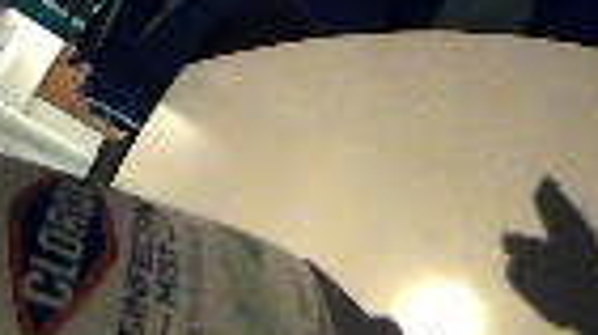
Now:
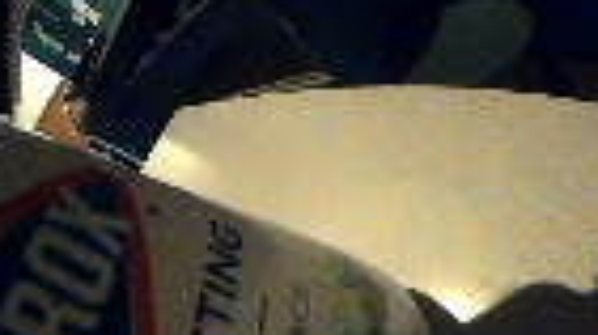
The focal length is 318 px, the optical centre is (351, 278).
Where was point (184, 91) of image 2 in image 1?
[186, 58]
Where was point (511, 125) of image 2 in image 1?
[466, 50]
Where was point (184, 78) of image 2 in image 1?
[187, 45]
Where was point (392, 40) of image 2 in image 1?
[395, 12]
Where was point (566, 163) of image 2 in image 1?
[505, 72]
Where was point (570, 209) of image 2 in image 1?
[505, 102]
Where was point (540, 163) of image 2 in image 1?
[485, 73]
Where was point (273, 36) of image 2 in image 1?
[278, 4]
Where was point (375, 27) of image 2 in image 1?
out of view
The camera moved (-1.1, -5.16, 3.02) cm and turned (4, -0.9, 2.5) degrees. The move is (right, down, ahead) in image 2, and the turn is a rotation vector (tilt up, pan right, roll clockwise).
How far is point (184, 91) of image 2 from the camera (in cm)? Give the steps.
In image 1: (186, 58)
Lens distortion: too large to triangulate
Depth by eye ≈ 174.9 cm
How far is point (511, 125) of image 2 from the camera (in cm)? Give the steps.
In image 1: (466, 50)
Lens distortion: too large to triangulate
Depth by eye ≈ 12.9 cm
